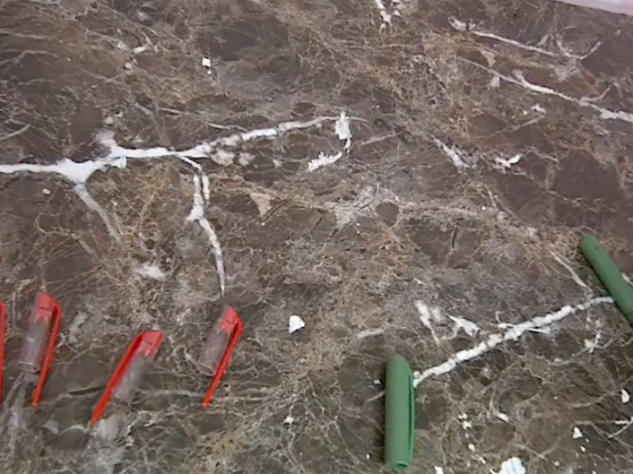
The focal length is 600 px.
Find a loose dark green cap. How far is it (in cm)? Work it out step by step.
Pixel: (398, 415)
Opposite edges: (398, 470), (400, 355)
Apparent span = √((400 − 398)² + (470 − 355)²) = 115 px
Actual span ≈ 5.9 cm
Distance from the camera = focal length × actual span / apparent span = 600 × 5.9 / 115 = 30.8 cm
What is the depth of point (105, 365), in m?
0.296
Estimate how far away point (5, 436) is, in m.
0.270
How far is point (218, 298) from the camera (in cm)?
33.0
